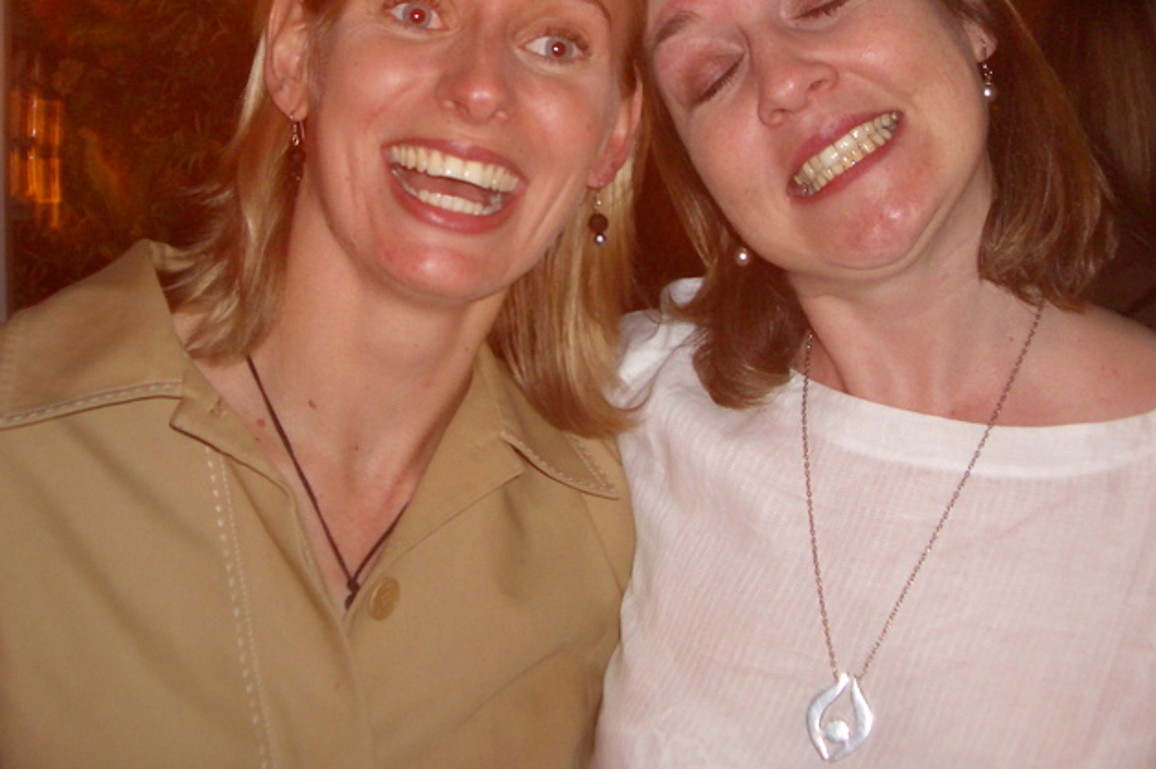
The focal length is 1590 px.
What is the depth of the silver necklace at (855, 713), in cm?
76.5
